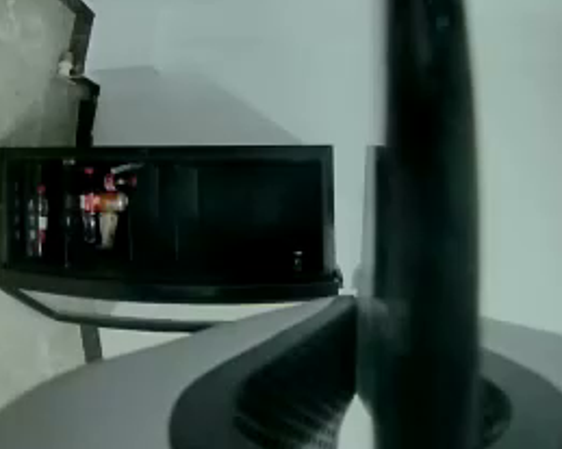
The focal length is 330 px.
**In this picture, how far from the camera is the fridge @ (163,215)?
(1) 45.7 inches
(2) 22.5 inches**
(1)

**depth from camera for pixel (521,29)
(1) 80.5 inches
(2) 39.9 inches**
(2)

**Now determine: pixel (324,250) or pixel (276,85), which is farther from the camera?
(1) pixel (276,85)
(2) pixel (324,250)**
(1)

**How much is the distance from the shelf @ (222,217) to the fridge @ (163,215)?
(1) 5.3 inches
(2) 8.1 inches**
(2)

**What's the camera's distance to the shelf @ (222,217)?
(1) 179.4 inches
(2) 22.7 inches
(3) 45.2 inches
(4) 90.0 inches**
(3)

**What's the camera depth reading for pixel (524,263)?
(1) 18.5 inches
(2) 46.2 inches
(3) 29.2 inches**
(2)

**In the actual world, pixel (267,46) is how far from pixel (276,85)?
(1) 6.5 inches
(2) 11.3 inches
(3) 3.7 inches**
(1)

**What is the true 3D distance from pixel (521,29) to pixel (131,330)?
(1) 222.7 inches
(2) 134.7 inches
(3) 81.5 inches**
(3)

